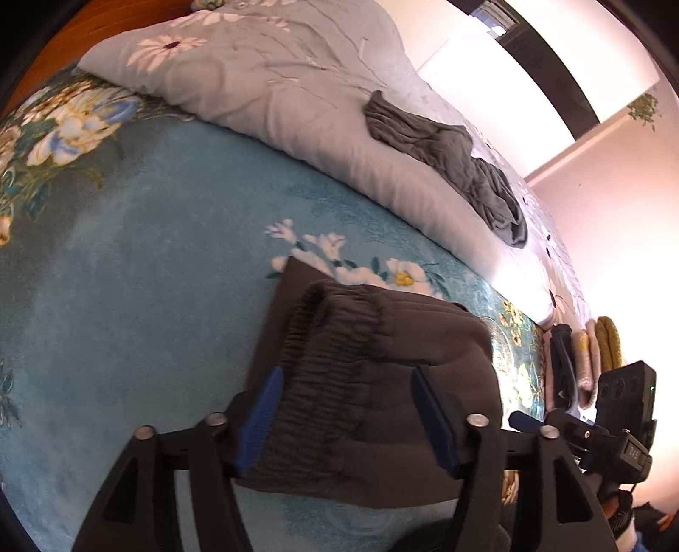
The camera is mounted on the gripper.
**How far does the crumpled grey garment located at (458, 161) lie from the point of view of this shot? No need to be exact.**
From the viewpoint of this photo, the crumpled grey garment located at (458, 161) is 42cm away.

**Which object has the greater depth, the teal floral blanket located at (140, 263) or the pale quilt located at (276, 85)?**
When the teal floral blanket located at (140, 263) and the pale quilt located at (276, 85) are compared by camera distance, the farther is the pale quilt.

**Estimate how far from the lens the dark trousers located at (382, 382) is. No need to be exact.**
Relative to the camera, the dark trousers located at (382, 382) sits at a depth of 16cm.

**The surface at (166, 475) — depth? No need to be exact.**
In camera coordinates, the surface at (166, 475) has a depth of 5cm.

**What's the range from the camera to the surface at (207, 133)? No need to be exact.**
Measured from the camera, the surface at (207, 133) is 26cm away.

